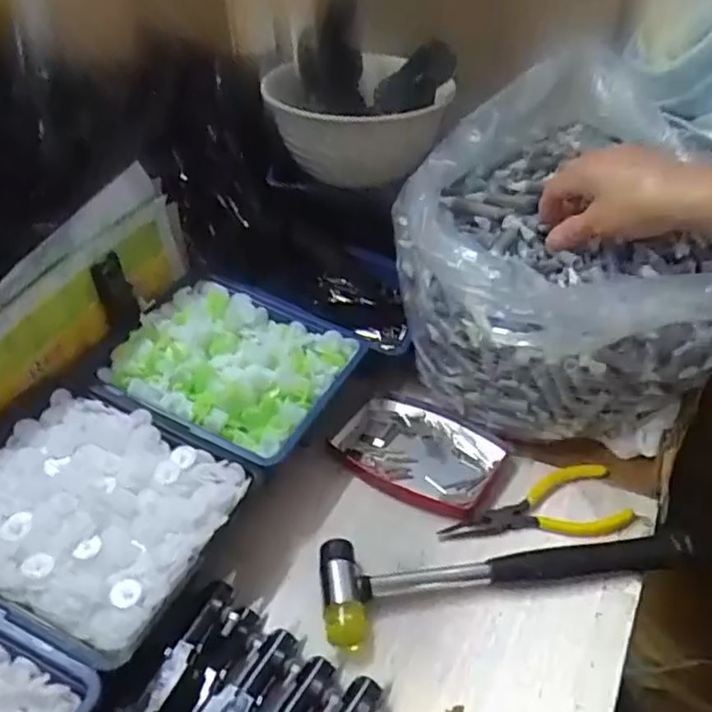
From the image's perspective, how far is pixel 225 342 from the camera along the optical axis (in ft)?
1.60

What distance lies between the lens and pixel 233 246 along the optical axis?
55.9 cm

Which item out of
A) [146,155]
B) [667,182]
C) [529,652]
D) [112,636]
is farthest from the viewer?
[146,155]

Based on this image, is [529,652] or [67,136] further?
[67,136]

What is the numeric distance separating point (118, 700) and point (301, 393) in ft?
0.70

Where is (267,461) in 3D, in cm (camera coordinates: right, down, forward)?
(-5.7, 6.8, 42.3)

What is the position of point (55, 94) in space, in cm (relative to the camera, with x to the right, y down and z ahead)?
(-23.0, -20.0, 50.2)

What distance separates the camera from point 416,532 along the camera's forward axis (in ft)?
1.44

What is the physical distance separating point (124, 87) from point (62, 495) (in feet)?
1.09

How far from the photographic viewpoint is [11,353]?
41.6 centimetres

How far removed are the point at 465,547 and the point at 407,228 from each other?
231 mm

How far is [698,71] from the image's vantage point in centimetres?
48.5

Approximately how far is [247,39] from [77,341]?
0.44 metres

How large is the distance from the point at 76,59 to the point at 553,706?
0.56 metres

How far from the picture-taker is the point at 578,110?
0.55 metres

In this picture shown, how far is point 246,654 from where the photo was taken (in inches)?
14.51

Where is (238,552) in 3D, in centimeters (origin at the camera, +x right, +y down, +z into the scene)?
(-7.7, 12.9, 42.9)

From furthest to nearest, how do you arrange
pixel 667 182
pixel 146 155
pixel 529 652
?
pixel 146 155, pixel 667 182, pixel 529 652

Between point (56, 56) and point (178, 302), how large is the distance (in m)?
0.21

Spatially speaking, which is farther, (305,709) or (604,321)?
(604,321)

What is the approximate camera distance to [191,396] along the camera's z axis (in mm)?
457

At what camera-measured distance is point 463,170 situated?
19.93 inches
